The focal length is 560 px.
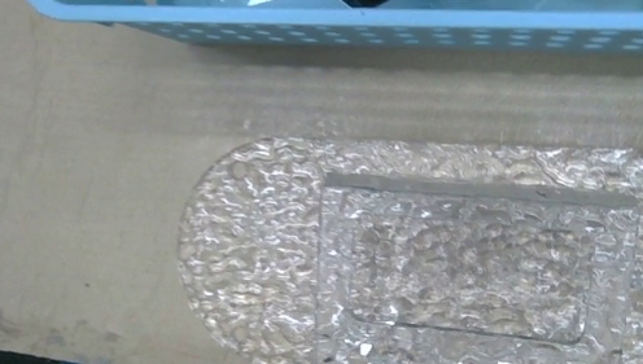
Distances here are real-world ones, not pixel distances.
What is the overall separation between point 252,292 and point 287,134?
0.269 feet

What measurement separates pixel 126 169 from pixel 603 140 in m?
0.235

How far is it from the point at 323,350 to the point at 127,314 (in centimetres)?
11.1

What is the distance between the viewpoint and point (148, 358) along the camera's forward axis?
31.0 centimetres

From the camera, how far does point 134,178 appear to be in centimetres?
30.7

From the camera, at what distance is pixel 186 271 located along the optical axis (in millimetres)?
300

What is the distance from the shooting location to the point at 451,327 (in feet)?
0.856

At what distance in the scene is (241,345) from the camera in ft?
0.962

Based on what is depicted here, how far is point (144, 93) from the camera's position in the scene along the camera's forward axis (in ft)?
0.993

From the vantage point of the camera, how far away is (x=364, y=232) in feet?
0.890

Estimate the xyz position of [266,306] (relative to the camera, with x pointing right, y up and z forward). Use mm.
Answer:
(-28, -64, 288)

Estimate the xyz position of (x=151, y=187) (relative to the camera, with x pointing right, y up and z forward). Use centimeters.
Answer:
(-8.7, -0.3, 30.4)

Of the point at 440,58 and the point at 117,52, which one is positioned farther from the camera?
the point at 117,52

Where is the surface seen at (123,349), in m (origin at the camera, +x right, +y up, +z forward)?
(-0.107, -0.092, 0.313)

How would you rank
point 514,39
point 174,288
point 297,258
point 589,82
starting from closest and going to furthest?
point 514,39 → point 589,82 → point 297,258 → point 174,288

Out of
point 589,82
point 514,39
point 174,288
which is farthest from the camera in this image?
point 174,288

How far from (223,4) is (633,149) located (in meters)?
0.202

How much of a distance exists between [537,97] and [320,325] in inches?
5.91

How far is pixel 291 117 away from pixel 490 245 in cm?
11.4

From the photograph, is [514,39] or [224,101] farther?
[224,101]

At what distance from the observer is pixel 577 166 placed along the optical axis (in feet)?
0.793

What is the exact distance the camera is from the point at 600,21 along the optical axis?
164mm

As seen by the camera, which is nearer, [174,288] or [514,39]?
[514,39]
